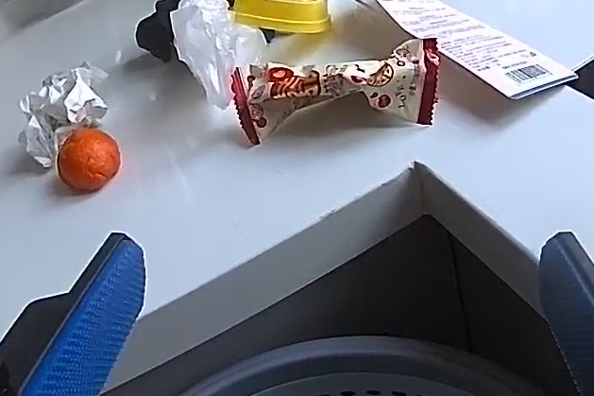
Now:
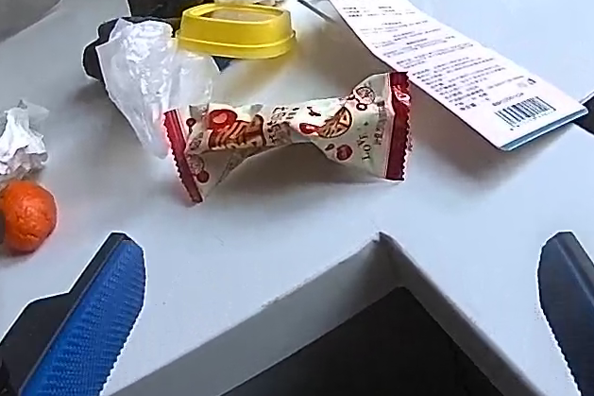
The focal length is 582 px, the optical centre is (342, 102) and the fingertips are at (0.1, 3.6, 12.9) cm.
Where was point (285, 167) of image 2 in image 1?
[333, 114]
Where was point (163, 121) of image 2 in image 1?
[230, 75]
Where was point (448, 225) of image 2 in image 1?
[469, 155]
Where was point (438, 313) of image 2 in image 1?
[462, 230]
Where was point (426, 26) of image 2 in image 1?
[444, 12]
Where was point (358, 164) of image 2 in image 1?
[395, 111]
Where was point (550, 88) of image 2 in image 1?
[546, 59]
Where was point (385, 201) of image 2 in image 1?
[418, 139]
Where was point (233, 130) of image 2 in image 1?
[292, 82]
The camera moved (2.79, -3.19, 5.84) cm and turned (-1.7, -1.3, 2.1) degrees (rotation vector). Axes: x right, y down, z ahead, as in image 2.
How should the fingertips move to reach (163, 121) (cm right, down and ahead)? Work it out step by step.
Same point in image 1: (230, 75)
Lens distortion: small
With the camera's turn undone = (230, 75) rotated by (1.7, 1.3, -2.1) degrees = (242, 62)
Shift in x = 242 - 163 = 79 px
Pixels from centre = 242 - 342 = -100 px
Depth = (focal length * move right - pixels from centre * move ahead) / shift = (582 * 2.79 - (-100) * 5.84) / 79 = (1623.78 - (-584)) / 79 = 2207.78 / 79 = 27.9 cm
Right of the camera: about -8.8 cm
Down from the camera: about 0.9 cm
From the fingertips = (right, down, depth) - fingertips = (-8.8, 0.9, 27.9) - (0.1, 3.6, 12.9) = (-8.9, -2.7, 15.0) cm
Between the fingers? no
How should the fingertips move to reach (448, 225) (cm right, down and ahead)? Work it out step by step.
Same point in image 1: (469, 155)
Lens distortion: small
With the camera's turn undone = (469, 155) rotated by (1.7, 1.3, -2.1) degrees = (484, 133)
Shift in y = 133 - 225 = -92 px
Pixels from centre = 133 - 102 = 31 px
Depth = (focal length * move down - pixels from centre * move ahead) / shift = (582 * (-3.19) - 31 * 5.84) / (-92) = (-1856.58 - 181.04) / (-92) = -2037.62 / (-92) = 22.1 cm
Right of the camera = (x - centre x) * depth / focal length = (448 - 342) * 22.1 / 582 = 4.0 cm
Down from the camera = (y - centre y) * depth / focal length = (225 - 102) * 22.1 / 582 = 4.7 cm
From the fingertips = (right, down, depth) - fingertips = (4.0, 4.7, 22.1) - (0.1, 3.6, 12.9) = (3.9, 1.1, 9.2) cm
Between the fingers? no
